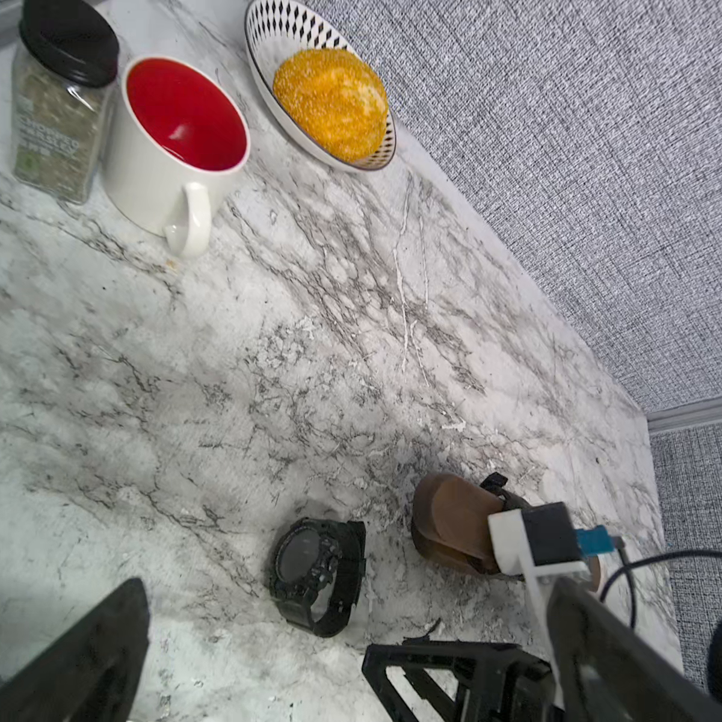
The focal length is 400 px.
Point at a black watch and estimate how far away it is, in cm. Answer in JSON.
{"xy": [318, 552], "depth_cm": 26.4}
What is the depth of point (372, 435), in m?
0.385
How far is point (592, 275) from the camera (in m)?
0.723
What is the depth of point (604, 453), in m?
0.697
